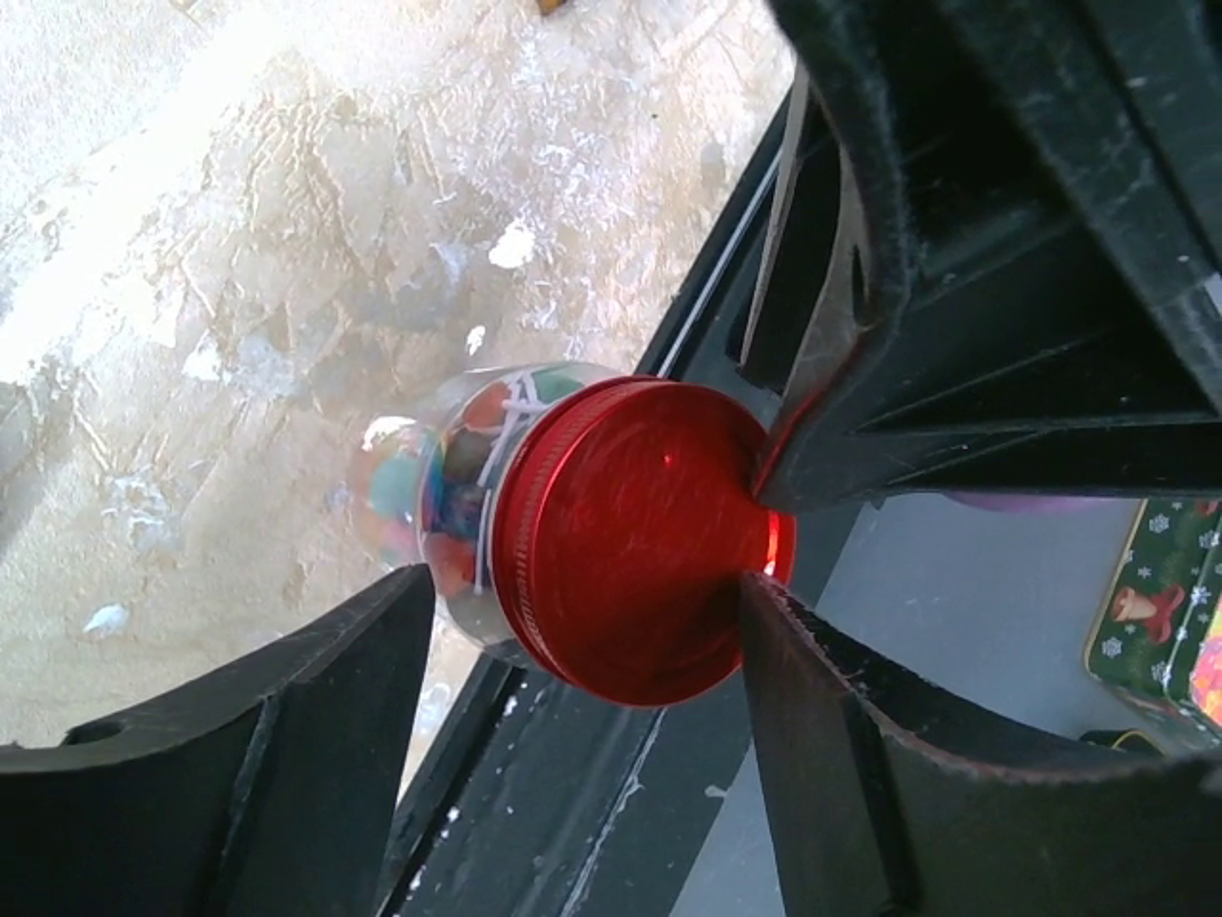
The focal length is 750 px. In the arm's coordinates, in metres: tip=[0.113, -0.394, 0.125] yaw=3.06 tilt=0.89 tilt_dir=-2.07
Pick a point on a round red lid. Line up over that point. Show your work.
Round red lid: pixel (631, 524)
Where the gripper would land: (582, 587)
Offset right in the picture ≈ 0.002 m
Offset up in the picture ≈ 0.014 m
Picture right, in the arm's axes = (cos(yaw), sin(yaw)) = (cos(3.06), sin(3.06)) = (-0.997, 0.082)
Picture up, in the arm's axes = (-sin(yaw), cos(yaw)) = (-0.082, -0.997)
Move = offset right · picture right + offset up · picture up = 0.002 · (-0.997, 0.082) + 0.014 · (-0.082, -0.997) = (-0.003, -0.014) m
Target = tip + move = (0.113, -0.394) + (-0.003, -0.014) = (0.110, -0.408) m
Length of the move = √((-0.003)² + (-0.014)²) = 0.014 m
Lined up to begin with (within 0.02 m)? 0.014 < 0.02, so yes
